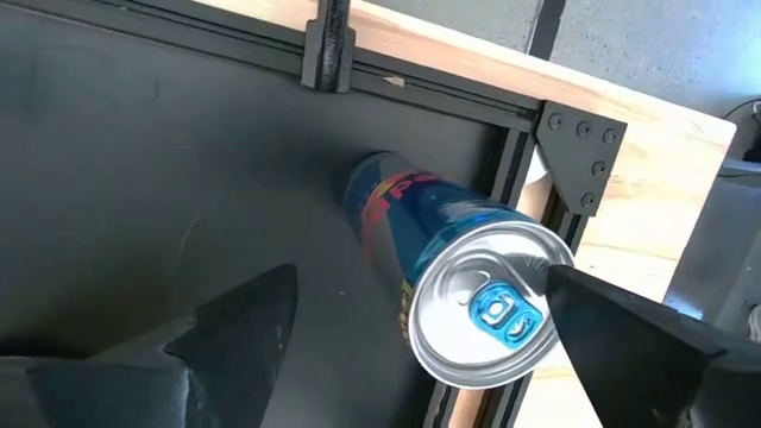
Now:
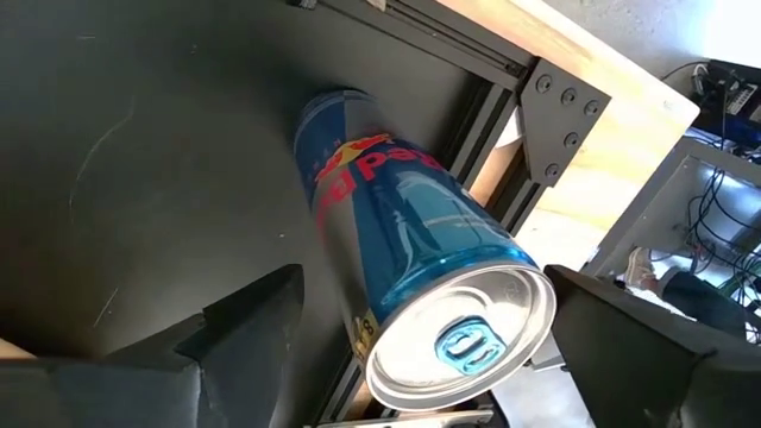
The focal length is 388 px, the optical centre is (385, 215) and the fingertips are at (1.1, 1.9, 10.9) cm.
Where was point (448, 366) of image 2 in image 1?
[489, 337]
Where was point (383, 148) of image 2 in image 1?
[409, 177]
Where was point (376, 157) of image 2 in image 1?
[404, 184]
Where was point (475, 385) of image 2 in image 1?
[524, 364]
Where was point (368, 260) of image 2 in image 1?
[401, 248]
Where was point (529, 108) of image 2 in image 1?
[548, 145]
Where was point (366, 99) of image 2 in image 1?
[398, 155]
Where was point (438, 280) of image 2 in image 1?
[452, 240]
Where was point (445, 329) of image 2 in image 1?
[474, 293]
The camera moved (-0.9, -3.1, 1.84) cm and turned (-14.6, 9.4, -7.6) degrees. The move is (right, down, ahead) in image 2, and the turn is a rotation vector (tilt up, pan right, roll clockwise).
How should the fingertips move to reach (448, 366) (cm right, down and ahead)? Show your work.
Match in image 1: (489, 337)
Lens distortion: small
With the camera's turn undone = (489, 337) rotated by (14.6, -9.4, 7.6) degrees = (410, 240)
Shift in y = 240 - 366 = -126 px
Pixels from centre = 240 - 215 = 25 px
Depth = (focal length · move down - pixels from centre · move ahead) / shift = (388 · (-3.1) - 25 · 1.84) / (-126) = (-1202.8 - 46) / (-126) = -1248.8 / (-126) = 9.9 cm
Right of the camera = (x - centre x) · depth / focal length = (448 - 385) · 9.9 / 388 = 1.6 cm
Down from the camera = (y - centre y) · depth / focal length = (366 - 215) · 9.9 / 388 = 3.9 cm
Offset = (right, down, depth) - fingertips = (1.6, 3.9, 9.9) - (1.1, 1.9, 10.9) = (0.5, 2.0, -1.0) cm
If I closed now, would that point be between the fingertips? maybe
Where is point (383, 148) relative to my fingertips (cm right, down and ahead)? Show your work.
Match in image 1: (409, 177)
Lens distortion: small
With the camera's turn undone = (409, 177) rotated by (14.6, -9.4, 7.6) degrees = (357, 72)
Shift in y = 72 - 148 = -76 px
Pixels from centre = 72 - 215 = -143 px
Depth = (focal length · move down - pixels from centre · move ahead) / shift = (388 · (-3.1) - (-143) · 1.84) / (-76) = (-1202.8 - (-263.12)) / (-76) = -939.68 / (-76) = 12.4 cm
Right of the camera = (x - centre x) · depth / focal length = (383 - 385) · 12.4 / 388 = -0.1 cm
Down from the camera = (y - centre y) · depth / focal length = (148 - 215) · 12.4 / 388 = -2.1 cm
Offset = (right, down, depth) - fingertips = (-0.1, -2.1, 12.4) - (1.1, 1.9, 10.9) = (-1.2, -4.0, 1.5) cm
If I closed now, would that point be between the fingertips? no
